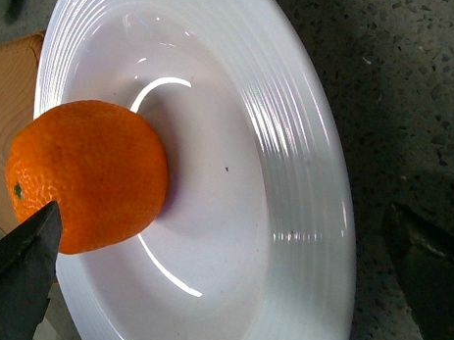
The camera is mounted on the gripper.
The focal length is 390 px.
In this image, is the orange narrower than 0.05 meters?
No.

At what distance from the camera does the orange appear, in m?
About 0.158 meters.

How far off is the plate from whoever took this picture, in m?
About 0.115 meters.

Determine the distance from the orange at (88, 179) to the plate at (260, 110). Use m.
About 0.079 meters.

